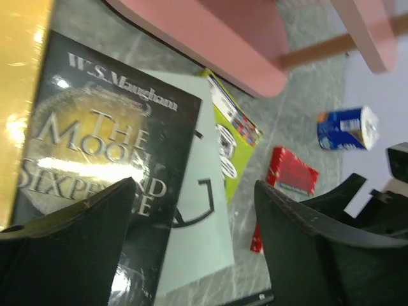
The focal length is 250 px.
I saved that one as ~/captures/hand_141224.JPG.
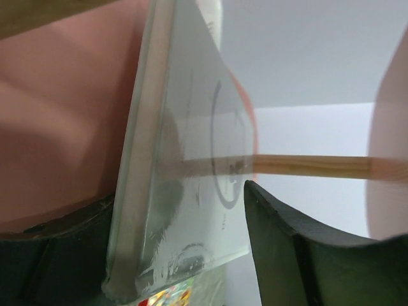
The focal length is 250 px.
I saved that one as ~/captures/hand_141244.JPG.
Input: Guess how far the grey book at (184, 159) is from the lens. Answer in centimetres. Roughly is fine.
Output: The grey book at (184, 159) has a depth from the camera of 13 cm.
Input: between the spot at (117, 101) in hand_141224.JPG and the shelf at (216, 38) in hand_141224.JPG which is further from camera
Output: Ranking the spot at (117, 101) in hand_141224.JPG and the shelf at (216, 38) in hand_141224.JPG by depth, the farther comes out as the shelf at (216, 38) in hand_141224.JPG.
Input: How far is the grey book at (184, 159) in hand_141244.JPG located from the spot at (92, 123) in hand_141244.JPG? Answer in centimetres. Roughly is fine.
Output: In the real scene, the grey book at (184, 159) in hand_141244.JPG and the spot at (92, 123) in hand_141244.JPG are separated by 5 cm, point to point.
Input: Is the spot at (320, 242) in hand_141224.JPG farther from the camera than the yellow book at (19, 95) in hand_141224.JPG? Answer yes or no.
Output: no
